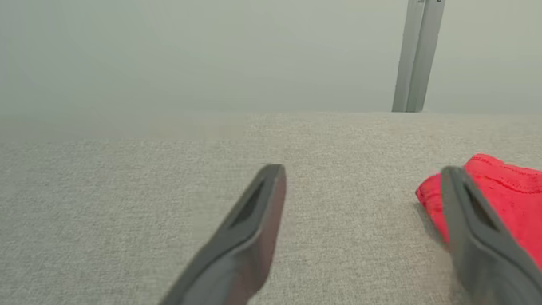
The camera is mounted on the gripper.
Can you see whether the point at x=299, y=202 or the point at x=433, y=98 is farther from the camera? -> the point at x=433, y=98
Give me the depth of the point at x=244, y=271. Give it in cm. -> around 8.2 cm
Please tell me the depth of the point at x=67, y=221 as seen from the camera. Give it in cm. -> around 30.0 cm
Quick check: how far is the point at x=433, y=98 from the point at x=48, y=192? Give it in cm. -> around 70.9 cm
Is the point at x=48, y=192 in front of the point at x=449, y=283, as seen from the camera? (Y/N) -> N
Does the gap between the lens and the point at x=20, y=144 exceed 70 cm? (Y/N) -> N
Any idea how far the point at x=20, y=144 is from the point at x=449, y=283? Give it in cm. -> around 39.8 cm
